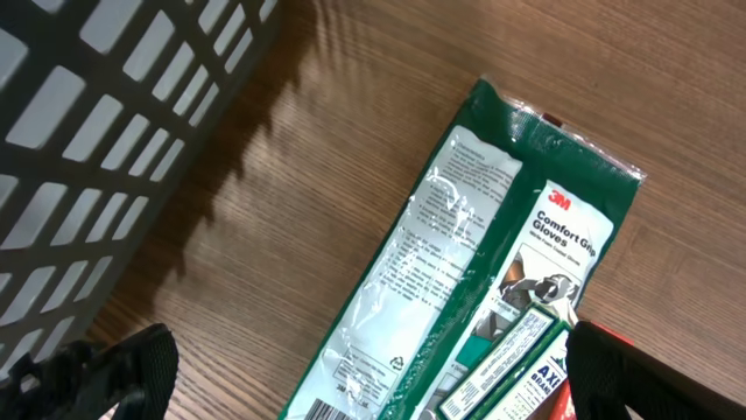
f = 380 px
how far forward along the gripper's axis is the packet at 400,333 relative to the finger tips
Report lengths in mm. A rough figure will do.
Approximately 104 mm
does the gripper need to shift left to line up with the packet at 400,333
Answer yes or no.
No
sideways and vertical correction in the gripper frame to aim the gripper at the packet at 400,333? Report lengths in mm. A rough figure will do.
Right: 16 mm and down: 96 mm
